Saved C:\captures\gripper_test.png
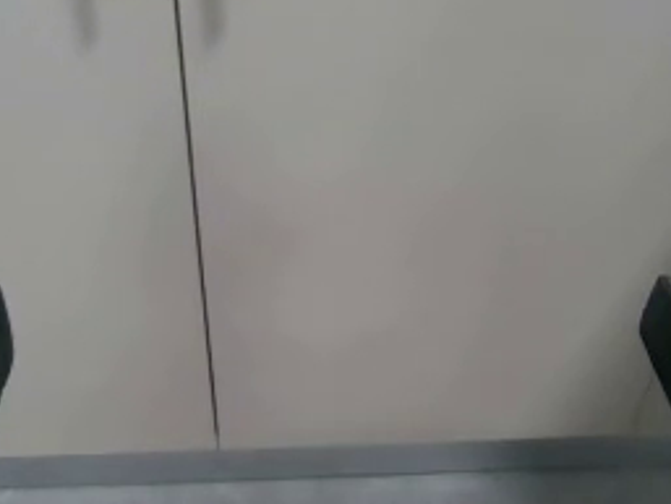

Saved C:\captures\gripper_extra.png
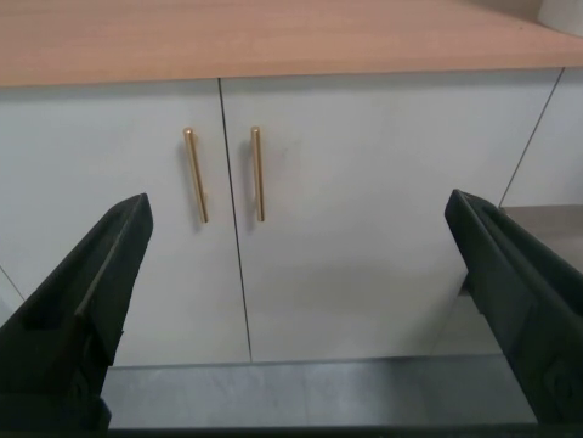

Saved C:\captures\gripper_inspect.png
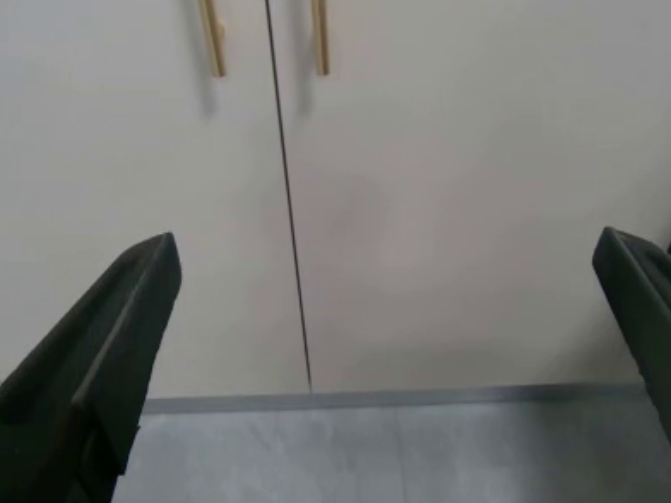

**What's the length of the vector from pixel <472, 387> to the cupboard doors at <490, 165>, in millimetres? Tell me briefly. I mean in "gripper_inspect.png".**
Estimated: 354 millimeters.

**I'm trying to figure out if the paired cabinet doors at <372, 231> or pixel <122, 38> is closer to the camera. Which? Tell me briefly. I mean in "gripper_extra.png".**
The closer one is pixel <122, 38>.

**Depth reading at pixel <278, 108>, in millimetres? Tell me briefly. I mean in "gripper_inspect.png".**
Approximately 489 millimeters.

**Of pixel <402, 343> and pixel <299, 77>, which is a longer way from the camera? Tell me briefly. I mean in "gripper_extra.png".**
It would be pixel <402, 343>.

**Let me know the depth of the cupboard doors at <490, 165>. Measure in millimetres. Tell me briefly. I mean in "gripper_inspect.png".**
About 528 millimeters.

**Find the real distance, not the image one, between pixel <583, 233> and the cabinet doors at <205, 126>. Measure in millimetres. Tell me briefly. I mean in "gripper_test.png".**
Roughly 318 millimeters.

